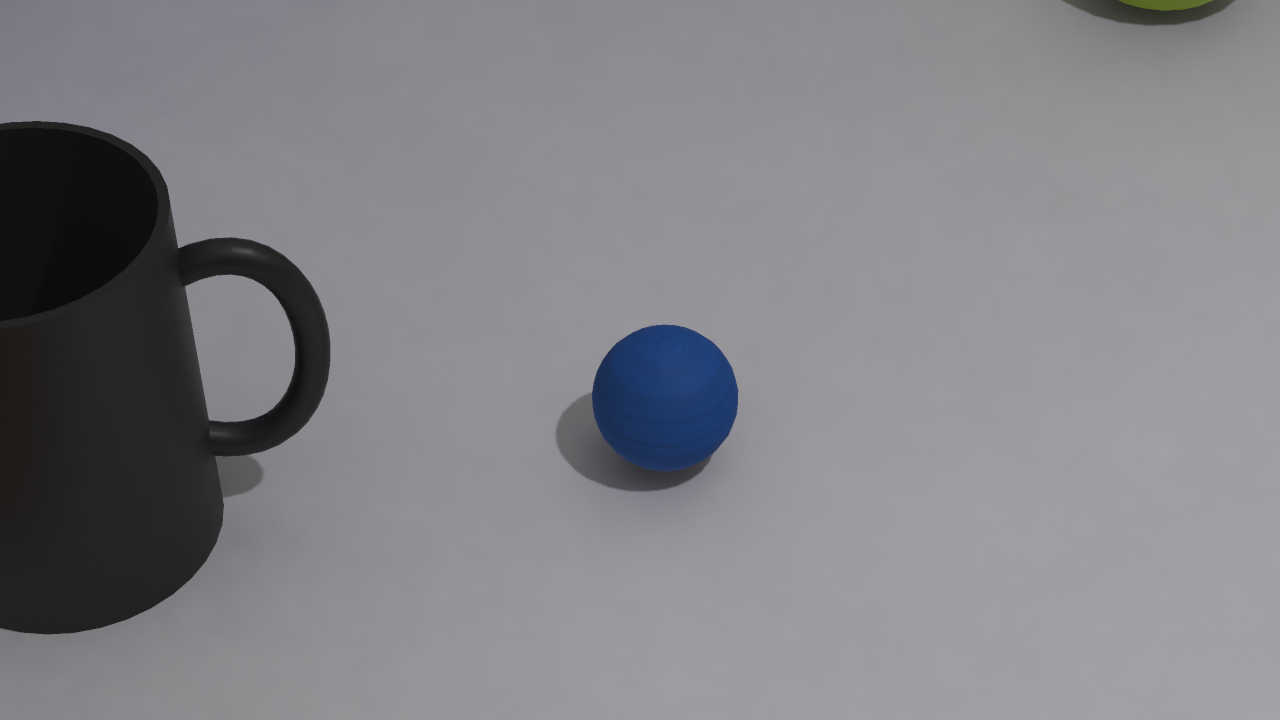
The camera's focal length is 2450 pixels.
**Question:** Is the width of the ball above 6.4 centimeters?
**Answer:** No

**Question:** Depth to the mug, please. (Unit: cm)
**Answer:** 63.1

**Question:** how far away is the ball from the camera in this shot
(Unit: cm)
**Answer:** 69.5

